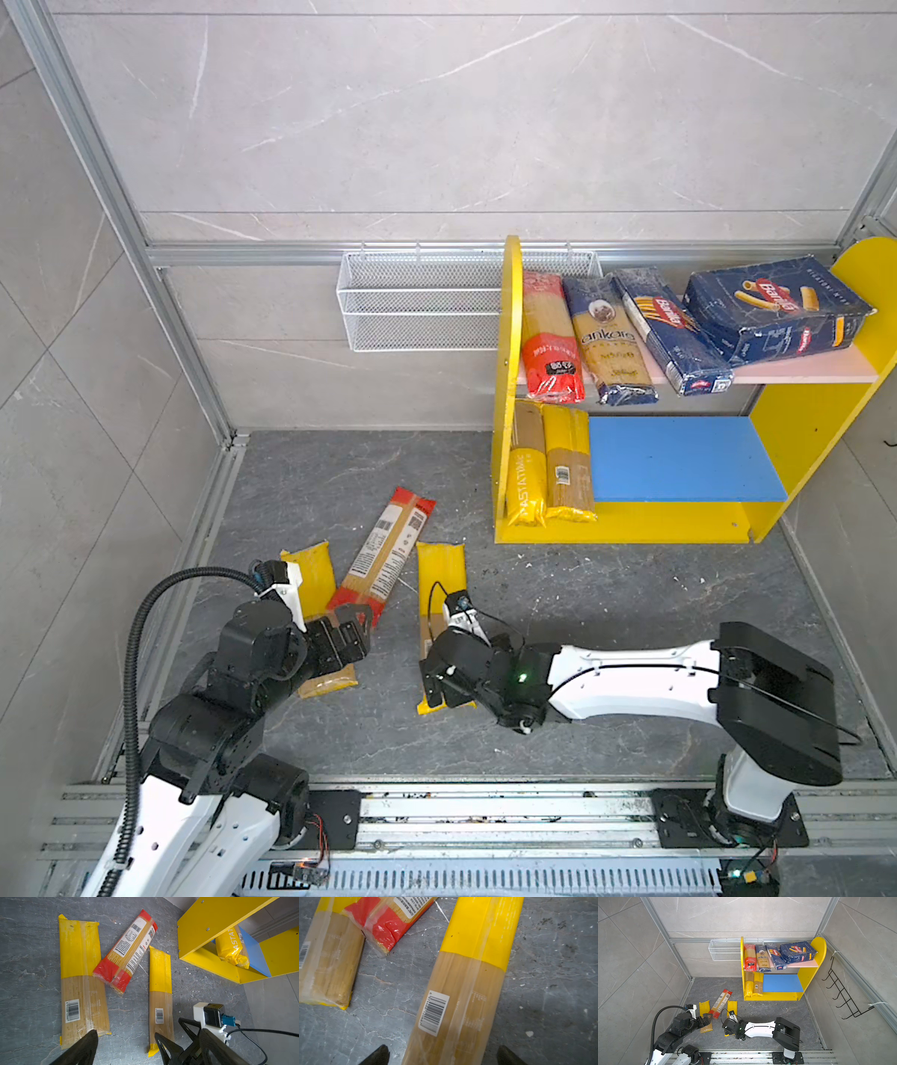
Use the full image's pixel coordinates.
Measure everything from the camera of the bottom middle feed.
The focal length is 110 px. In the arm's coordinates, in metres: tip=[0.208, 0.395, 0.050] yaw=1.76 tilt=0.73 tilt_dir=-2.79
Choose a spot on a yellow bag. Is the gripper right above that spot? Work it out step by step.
Yellow bag: pixel (463, 983)
Spot straight below the gripper: (444, 1047)
Error right in the image: about 0.021 m
Error up in the image: about 0.057 m
Image right, in the arm's axes = (cos(yaw), sin(yaw)) = (cos(1.76), sin(1.76)) = (-0.188, 0.982)
Image up, in the arm's axes = (-sin(yaw), cos(yaw)) = (-0.982, -0.188)
Move = error right * image right + error up * image up = 0.021 * (-0.188, 0.982) + 0.057 * (-0.982, -0.188) = (-0.060, 0.010) m
New position = tip + move = (0.208, 0.395) + (-0.060, 0.010) = (0.148, 0.405) m
Distance to move = sqrt((-0.060)^2 + 0.010^2) = 0.061 m
Lined up (within 0.02 m)? 0.061 >= 0.02, so no
